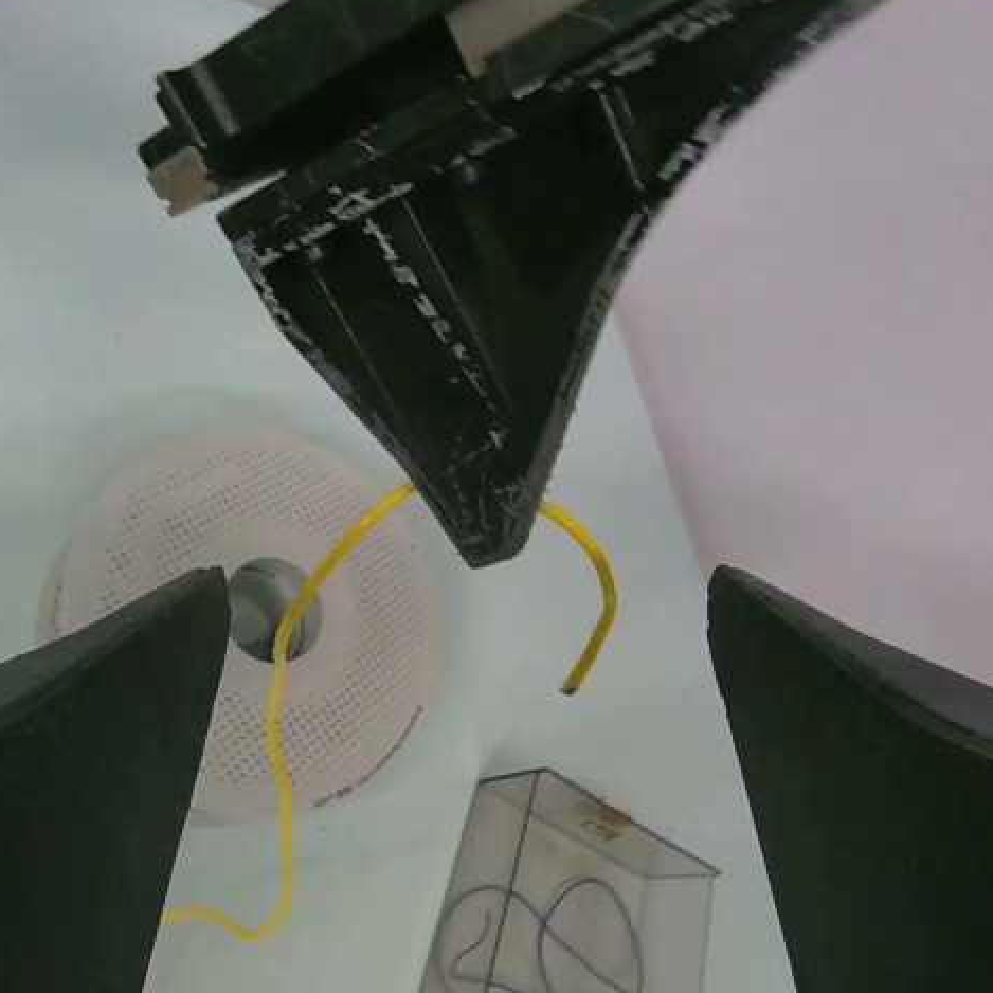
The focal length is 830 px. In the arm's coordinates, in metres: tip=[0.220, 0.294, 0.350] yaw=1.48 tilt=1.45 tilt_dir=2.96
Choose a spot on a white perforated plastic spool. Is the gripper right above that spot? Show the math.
White perforated plastic spool: pixel (214, 500)
Where the gripper would land: (45, 816)
Offset right in the image: about 0.031 m
Offset up in the image: about 0.145 m
Image right, in the arm's axes = (cos(yaw), sin(yaw)) = (cos(1.48), sin(1.48)) = (0.091, 0.996)
Image up, in the arm's axes = (-sin(yaw), cos(yaw)) = (-0.996, 0.091)
Move = offset right * image right + offset up * image up = 0.031 * (0.091, 0.996) + 0.145 * (-0.996, 0.091) = (-0.142, 0.044) m
New position = tip + move = (0.220, 0.294) + (-0.142, 0.044) = (0.078, 0.338) m
Length of the move = sqrt((-0.142)^2 + 0.044^2) = 0.149 m
Lined up (within 0.02 m)? 0.149 >= 0.02, so no
